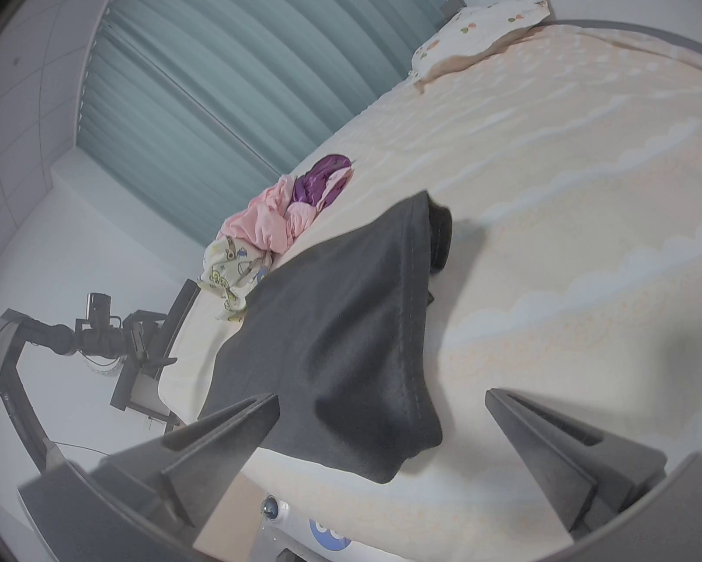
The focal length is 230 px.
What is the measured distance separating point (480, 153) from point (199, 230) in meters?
3.020

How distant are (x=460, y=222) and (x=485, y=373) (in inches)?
4.34

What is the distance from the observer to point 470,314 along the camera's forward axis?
0.112m

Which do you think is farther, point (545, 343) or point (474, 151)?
point (474, 151)

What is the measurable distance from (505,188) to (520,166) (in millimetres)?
28

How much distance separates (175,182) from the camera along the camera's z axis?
6.290ft

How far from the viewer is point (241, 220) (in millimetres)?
397

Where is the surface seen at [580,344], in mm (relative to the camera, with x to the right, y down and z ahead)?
(95, 27, 64)

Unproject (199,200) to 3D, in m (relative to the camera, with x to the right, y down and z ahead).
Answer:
(-1.598, -0.827, 2.088)

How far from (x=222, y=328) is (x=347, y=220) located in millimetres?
385

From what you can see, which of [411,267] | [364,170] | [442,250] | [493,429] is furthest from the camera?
[364,170]

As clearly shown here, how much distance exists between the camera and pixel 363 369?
108 millimetres

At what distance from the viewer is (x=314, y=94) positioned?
126.2 cm

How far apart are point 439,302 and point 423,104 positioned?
18.82 inches

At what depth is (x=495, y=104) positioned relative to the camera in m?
0.211

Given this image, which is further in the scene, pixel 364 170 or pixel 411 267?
pixel 364 170

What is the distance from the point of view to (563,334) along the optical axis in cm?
7.2

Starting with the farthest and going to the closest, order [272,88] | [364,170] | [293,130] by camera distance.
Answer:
[293,130]
[272,88]
[364,170]

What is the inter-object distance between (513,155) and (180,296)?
3085 mm

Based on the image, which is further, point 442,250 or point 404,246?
point 442,250

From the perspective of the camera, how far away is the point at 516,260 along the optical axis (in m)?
0.107

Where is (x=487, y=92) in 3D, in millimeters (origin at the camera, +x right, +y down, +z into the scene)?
(199, -290, 244)

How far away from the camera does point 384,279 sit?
12.1cm
